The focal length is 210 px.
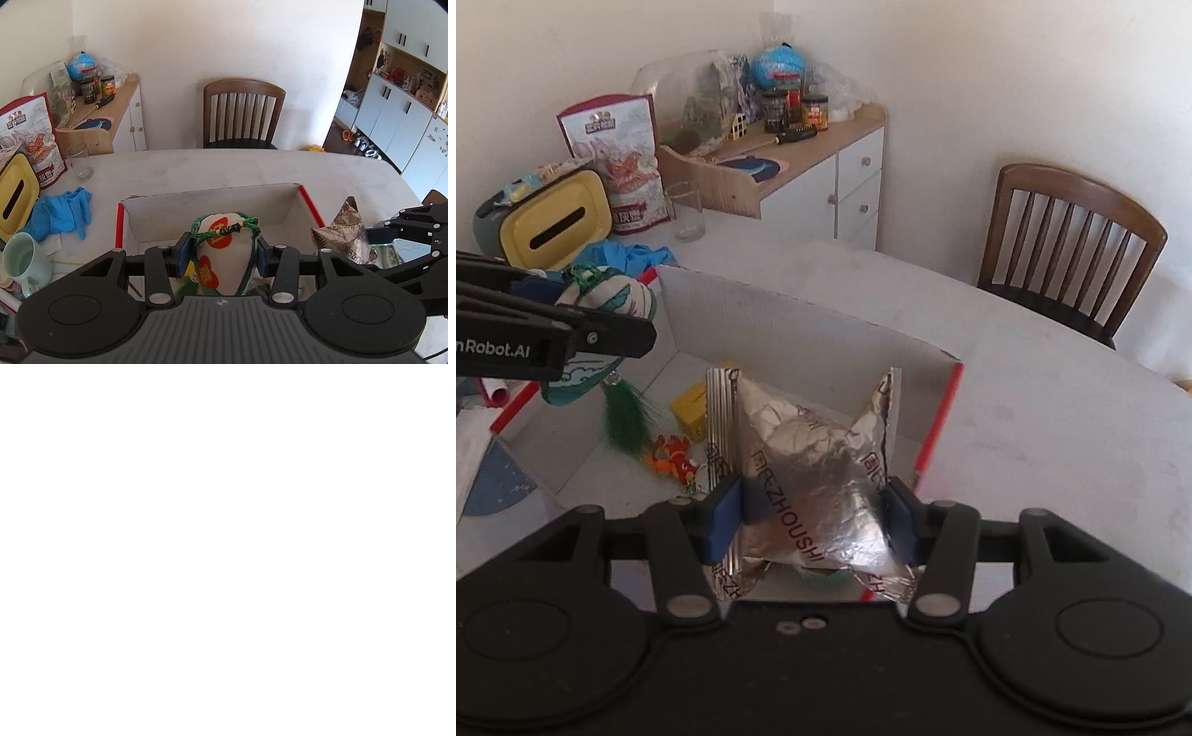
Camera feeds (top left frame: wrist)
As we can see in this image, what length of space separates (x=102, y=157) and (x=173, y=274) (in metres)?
0.512

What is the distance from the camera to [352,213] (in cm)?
18.2

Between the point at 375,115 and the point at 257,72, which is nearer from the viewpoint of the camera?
the point at 257,72

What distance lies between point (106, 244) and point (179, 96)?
94.1cm

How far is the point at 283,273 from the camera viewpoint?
7.5 centimetres

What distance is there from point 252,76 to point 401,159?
1966 mm

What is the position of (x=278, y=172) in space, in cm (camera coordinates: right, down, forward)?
(14.3, -3.6, 51.9)

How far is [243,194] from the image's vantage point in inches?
12.46

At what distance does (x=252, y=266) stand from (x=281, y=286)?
0.055 metres

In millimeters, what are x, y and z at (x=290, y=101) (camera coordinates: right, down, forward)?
(437, -535, 1204)

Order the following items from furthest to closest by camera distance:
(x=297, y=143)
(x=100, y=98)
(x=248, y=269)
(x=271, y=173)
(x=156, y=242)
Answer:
1. (x=297, y=143)
2. (x=100, y=98)
3. (x=271, y=173)
4. (x=156, y=242)
5. (x=248, y=269)

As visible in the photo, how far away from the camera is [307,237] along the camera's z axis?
12.29 inches

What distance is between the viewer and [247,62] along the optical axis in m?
0.983

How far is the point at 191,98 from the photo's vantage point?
1075 mm

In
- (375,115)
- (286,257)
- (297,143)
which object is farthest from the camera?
(375,115)

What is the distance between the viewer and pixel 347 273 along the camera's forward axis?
7.5cm

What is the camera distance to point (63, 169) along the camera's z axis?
17.14 inches

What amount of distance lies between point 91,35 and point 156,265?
3.817 ft

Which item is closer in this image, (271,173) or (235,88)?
(271,173)

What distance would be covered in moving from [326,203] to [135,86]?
920 millimetres

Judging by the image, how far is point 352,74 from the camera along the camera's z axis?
7.952 feet

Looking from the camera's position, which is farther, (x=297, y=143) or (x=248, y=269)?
(x=297, y=143)

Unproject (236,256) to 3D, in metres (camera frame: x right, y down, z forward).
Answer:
(0.009, 0.041, 0.118)
